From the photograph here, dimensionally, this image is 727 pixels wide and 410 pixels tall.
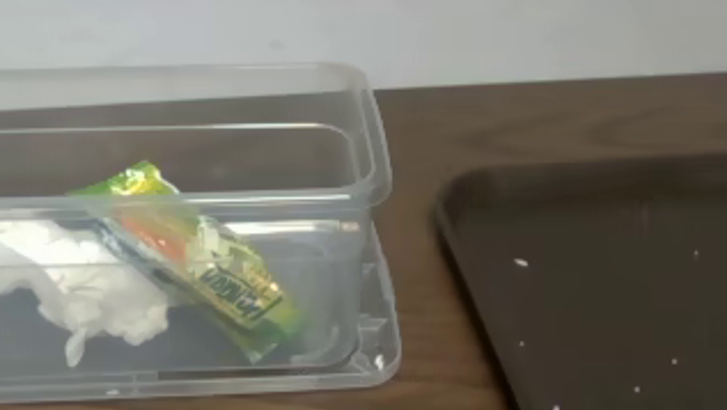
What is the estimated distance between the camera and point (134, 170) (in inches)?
15.17

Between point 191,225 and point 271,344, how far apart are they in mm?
76

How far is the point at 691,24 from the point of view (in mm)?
648

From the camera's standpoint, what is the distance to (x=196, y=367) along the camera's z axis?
330 millimetres

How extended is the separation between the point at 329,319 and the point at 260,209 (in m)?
0.071

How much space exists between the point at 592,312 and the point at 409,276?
94mm

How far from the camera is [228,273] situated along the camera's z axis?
0.297m

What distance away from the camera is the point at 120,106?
38.1 centimetres

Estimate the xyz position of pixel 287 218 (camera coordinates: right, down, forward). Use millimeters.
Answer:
(-29, 5, 282)

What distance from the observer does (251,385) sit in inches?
12.99

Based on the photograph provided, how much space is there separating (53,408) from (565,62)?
0.496m

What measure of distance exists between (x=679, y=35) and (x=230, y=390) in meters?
0.511

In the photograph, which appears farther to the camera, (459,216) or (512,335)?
(459,216)

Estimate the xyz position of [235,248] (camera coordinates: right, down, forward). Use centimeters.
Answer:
(-5.1, 1.7, 28.7)

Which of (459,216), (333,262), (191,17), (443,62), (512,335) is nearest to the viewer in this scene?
(333,262)

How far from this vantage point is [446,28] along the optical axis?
613mm

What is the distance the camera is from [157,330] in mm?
315

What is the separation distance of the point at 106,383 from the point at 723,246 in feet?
1.102

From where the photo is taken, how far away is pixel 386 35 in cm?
60.7

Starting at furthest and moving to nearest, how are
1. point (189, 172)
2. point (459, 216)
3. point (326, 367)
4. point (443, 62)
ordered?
point (443, 62), point (459, 216), point (189, 172), point (326, 367)

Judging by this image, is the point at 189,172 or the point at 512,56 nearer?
the point at 189,172

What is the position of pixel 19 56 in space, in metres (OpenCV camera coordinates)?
(-0.271, -0.117, 0.562)
